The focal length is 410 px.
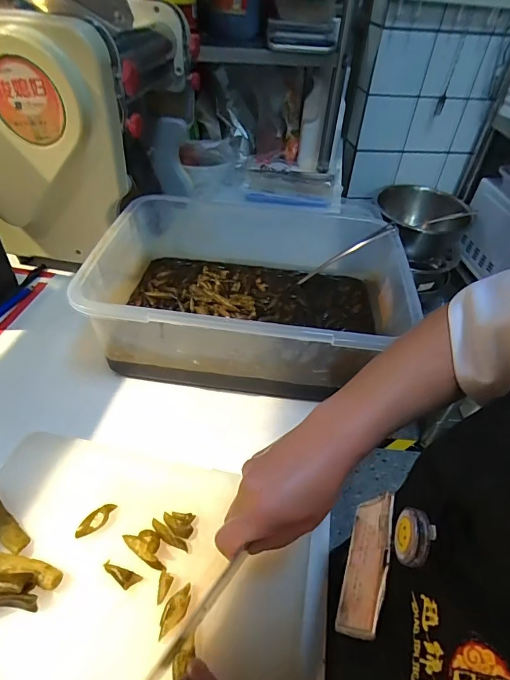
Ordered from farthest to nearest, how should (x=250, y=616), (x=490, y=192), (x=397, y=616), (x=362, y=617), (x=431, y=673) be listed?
1. (x=490, y=192)
2. (x=250, y=616)
3. (x=362, y=617)
4. (x=397, y=616)
5. (x=431, y=673)

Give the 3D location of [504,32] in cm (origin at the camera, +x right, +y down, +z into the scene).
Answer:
(67.9, -83.6, 110.4)

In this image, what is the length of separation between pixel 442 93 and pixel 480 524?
1362mm

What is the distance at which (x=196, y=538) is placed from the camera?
0.386 meters

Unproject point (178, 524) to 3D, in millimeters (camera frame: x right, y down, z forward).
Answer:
(-73, 177, 388)

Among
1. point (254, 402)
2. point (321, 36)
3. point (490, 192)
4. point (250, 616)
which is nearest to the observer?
point (250, 616)

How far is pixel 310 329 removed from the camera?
436mm

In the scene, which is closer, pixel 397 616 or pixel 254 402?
pixel 397 616

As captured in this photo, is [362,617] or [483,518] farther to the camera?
[362,617]

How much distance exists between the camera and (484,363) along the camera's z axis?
31.8cm

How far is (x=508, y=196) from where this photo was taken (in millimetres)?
1133

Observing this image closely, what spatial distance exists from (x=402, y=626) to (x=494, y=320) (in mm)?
211

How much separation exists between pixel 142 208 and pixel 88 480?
39.6cm

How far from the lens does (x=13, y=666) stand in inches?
12.15

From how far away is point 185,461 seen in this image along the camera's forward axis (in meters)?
0.455

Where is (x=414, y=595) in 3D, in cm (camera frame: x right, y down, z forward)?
(9.2, 14.8, 23.4)

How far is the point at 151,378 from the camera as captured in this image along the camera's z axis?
0.543 meters

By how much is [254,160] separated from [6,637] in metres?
0.981

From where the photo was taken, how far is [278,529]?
0.297 m

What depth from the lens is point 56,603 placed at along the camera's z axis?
0.343 metres

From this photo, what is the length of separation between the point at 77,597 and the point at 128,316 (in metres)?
0.262

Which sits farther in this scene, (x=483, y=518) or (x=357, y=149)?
(x=357, y=149)

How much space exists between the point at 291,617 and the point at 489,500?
0.221 m
